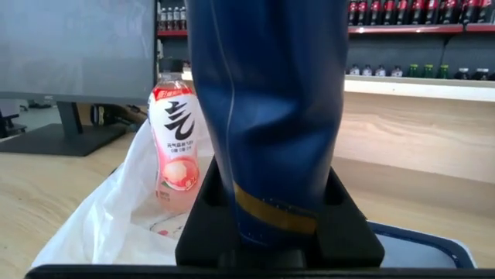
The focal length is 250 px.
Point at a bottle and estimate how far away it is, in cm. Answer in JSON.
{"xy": [172, 103], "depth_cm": 32.4}
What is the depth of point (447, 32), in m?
1.52
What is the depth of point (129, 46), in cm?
59.1
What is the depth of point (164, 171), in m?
0.36
